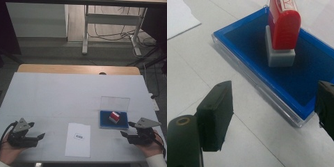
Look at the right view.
Q1. what is distance of the spot at column 306, row 138 to the camera
(in centimeters) Leave out the unit.
A1. 12.5

Q2. Estimate how far the spot at column 238, row 44 lies from the red stamp @ column 283, row 22 in the physical scene. (in centimeters) Leave out the unit.
A2. 6.2

Q3. Is the red stamp @ column 283, row 22 nearer than 30 cm to the camera or not? Reply YES or NO.
A3. YES

Q4. how far away is the spot at column 257, row 84 from the spot at column 306, row 83
(in centimeters) Leave out the unit.
A4. 4.8

Q5. distance camera the spot at column 200, row 18
(in centimeters) Leave out the unit.
A5. 21.5

